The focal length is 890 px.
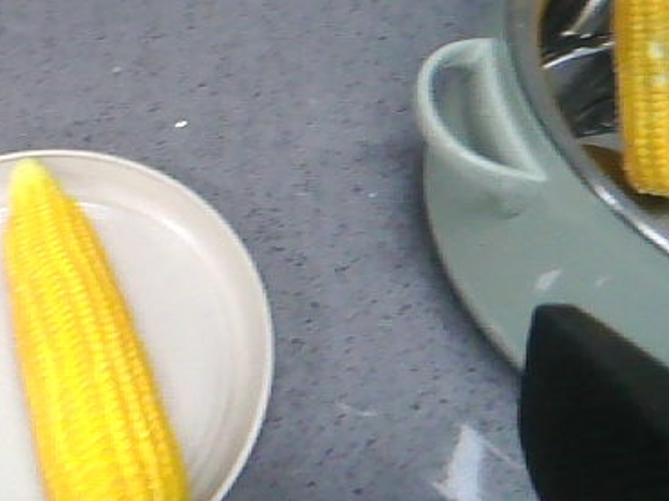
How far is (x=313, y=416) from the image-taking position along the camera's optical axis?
39.5cm

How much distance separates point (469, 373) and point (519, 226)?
92 mm

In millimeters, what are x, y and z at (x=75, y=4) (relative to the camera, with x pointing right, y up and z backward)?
(-148, 141, -489)

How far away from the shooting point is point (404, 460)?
0.394m

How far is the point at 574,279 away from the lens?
345mm

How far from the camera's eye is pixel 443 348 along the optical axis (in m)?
0.424

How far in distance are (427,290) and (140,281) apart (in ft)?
0.449

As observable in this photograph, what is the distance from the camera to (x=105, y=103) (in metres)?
0.457

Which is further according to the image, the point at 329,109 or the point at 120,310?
the point at 329,109

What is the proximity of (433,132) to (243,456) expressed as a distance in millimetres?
144

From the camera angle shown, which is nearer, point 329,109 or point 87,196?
point 87,196

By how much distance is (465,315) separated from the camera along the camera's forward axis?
435 mm

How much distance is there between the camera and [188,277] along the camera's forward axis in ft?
1.323

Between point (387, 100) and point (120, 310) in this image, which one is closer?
point (120, 310)

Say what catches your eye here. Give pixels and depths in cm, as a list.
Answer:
- cream plate (228,297): 40.0 cm

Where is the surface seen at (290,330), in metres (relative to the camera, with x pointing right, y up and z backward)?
(-0.021, -0.036, -0.414)

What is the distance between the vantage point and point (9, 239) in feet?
1.202

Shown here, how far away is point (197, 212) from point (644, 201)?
20.4cm
